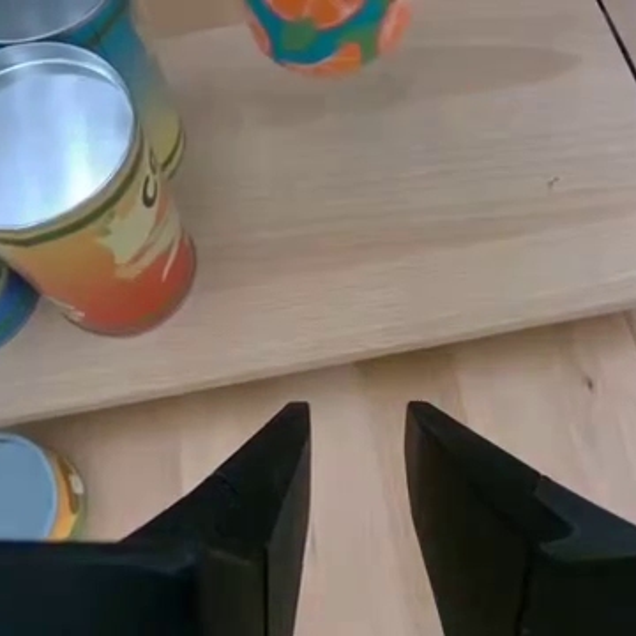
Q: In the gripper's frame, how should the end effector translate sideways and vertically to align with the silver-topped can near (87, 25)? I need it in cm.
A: Left by 8.2 centimetres, up by 8.5 centimetres
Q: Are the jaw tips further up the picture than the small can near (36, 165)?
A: No
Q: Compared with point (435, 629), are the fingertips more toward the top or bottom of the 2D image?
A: Top
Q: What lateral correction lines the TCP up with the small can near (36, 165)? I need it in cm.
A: Left by 9.0 centimetres
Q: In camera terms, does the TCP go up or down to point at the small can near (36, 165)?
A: Up
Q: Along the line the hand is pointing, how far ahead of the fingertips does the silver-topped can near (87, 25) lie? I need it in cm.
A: 11.6 centimetres
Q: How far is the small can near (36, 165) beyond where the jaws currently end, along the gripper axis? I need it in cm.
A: 8.0 centimetres
